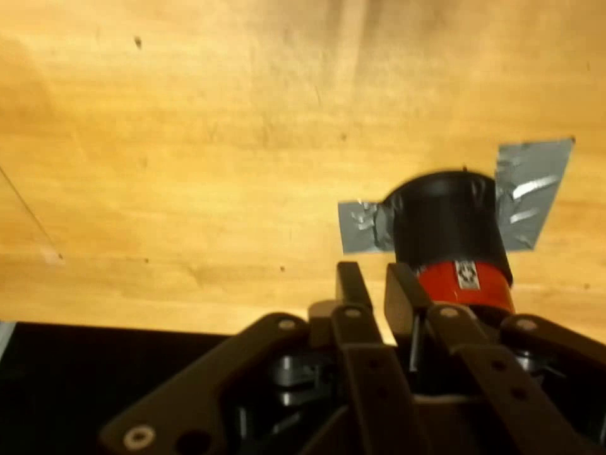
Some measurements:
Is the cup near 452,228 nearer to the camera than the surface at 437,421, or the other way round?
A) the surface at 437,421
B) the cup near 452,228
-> A
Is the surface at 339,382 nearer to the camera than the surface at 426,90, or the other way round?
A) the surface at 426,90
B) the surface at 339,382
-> B
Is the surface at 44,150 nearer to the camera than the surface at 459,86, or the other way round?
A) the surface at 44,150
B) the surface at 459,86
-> B
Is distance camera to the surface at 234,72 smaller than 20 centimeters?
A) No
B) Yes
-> A
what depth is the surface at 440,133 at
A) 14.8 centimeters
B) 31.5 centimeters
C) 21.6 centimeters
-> B
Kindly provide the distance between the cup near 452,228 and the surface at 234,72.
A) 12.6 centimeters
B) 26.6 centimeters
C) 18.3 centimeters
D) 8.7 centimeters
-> C
